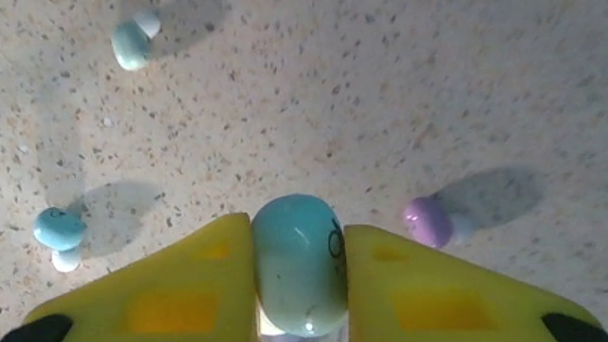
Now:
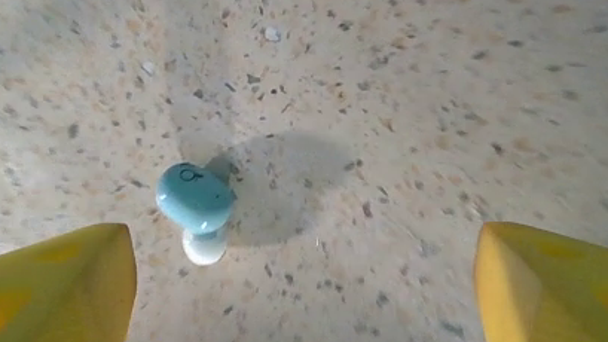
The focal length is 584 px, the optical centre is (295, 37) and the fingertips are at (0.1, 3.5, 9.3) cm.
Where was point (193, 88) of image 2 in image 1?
[56, 159]
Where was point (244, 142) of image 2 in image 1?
[91, 190]
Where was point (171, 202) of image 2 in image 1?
[45, 233]
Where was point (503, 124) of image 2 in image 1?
[240, 163]
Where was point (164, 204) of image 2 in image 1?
[39, 236]
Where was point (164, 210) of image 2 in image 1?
[37, 241]
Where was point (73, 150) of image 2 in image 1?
out of view
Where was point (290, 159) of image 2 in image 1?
[121, 197]
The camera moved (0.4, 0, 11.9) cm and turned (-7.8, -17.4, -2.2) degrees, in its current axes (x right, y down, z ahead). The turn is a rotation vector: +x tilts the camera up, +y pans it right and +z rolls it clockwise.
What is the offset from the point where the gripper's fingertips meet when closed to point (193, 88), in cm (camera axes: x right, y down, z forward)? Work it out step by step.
Same point in image 1: (56, 159)
Lens distortion: small
With the camera's turn undone = (56, 159) rotated by (7.8, 17.4, 2.2) degrees = (245, 66)
Parallax in x = 245 − 193 = 52 px
Pixels from centre = 245 − 295 = -50 px
Depth = (focal length × move right − pixels from centre × move ahead) ÷ parallax = (584 × 0.4 − (-50) × 11.9) ÷ 52 = (233.6 − (-595)) ÷ 52 = 828.6 ÷ 52 = 15.9 cm
Right of the camera = (x − centre x) × depth ÷ focal length = (193 − 295) × 15.9 ÷ 584 = -2.8 cm
Down from the camera = (y − centre y) × depth ÷ focal length = (88 − 37) × 15.9 ÷ 584 = 1.4 cm
Offset = (right, down, depth) − fingertips = (-2.8, 1.4, 15.9) − (0.1, 3.5, 9.3) = (-2.9, -2.1, 6.6) cm
Is that point where the fingertips would close? no
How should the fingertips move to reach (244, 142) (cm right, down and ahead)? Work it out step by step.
Same point in image 1: (91, 190)
Lens distortion: small
With the camera's turn undone = (91, 190) rotated by (7.8, 17.4, 2.2) degrees = (275, 97)
Parallax in y = 97 − 142 = -45 px
Pixels from centre = 97 − 37 = 60 px
Depth = (focal length × move down − pixels from centre × move ahead) ÷ parallax = (584 × 0 − 60 × 11.9) ÷ (-45) = (0 − 714) ÷ (-45) = -714 ÷ (-45) = 15.9 cm
Right of the camera = (x − centre x) × depth ÷ focal length = (244 − 295) × 15.9 ÷ 584 = -1.4 cm
Down from the camera = (y − centre y) × depth ÷ focal length = (142 − 37) × 15.9 ÷ 584 = 2.9 cm
Offset = (right, down, depth) − fingertips = (-1.4, 2.9, 15.9) − (0.1, 3.5, 9.3) = (-1.5, -0.6, 6.6) cm
Is that point where the fingertips would close? no
